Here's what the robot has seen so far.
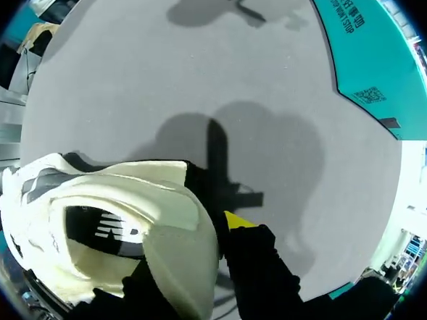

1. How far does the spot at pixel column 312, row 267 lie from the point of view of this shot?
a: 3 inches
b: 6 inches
b
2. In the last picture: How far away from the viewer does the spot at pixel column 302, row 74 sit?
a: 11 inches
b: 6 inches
b
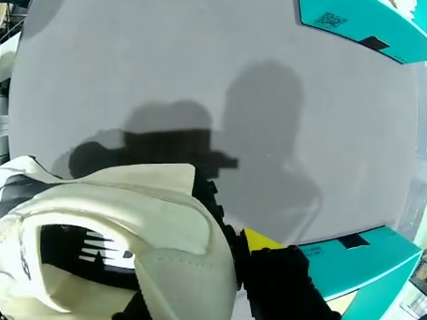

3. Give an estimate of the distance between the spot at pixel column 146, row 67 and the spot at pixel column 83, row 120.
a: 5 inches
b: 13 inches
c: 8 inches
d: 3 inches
a
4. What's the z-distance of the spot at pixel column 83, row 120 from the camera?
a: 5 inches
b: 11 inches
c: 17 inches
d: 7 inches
b
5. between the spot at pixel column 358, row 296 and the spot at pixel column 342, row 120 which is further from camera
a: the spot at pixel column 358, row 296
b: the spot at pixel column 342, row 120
a
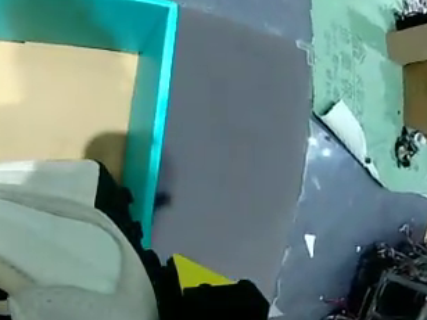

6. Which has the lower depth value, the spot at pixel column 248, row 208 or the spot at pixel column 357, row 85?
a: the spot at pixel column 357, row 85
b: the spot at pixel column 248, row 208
b
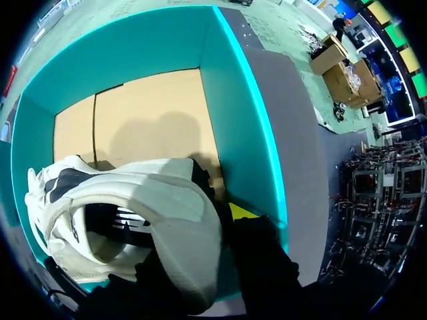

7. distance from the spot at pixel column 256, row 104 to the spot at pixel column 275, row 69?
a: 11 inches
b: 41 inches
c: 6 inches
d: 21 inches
a
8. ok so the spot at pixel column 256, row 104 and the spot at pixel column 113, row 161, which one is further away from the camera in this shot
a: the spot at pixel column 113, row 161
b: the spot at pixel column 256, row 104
a
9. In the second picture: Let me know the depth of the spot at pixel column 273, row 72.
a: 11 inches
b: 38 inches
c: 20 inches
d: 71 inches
a
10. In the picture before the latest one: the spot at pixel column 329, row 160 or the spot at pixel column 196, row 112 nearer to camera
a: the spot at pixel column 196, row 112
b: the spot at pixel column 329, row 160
a
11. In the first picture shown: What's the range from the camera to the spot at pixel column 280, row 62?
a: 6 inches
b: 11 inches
a
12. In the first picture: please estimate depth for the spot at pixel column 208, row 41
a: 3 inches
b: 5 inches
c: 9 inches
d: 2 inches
b
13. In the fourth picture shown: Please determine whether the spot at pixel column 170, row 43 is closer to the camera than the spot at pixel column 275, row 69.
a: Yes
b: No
a
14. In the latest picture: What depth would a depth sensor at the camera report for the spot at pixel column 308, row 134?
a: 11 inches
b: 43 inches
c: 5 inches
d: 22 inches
a
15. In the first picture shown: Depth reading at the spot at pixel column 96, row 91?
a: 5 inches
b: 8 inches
a
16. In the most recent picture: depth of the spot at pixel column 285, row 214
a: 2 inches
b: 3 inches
b
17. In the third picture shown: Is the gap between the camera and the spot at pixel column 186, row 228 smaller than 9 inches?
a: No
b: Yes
a
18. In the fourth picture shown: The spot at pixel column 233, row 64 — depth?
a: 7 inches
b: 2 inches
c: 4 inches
c
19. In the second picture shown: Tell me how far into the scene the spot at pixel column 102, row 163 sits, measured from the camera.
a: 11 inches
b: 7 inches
a
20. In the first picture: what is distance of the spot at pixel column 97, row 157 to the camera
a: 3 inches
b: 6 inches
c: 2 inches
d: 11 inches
b
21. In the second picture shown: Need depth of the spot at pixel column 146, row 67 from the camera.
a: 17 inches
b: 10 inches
b
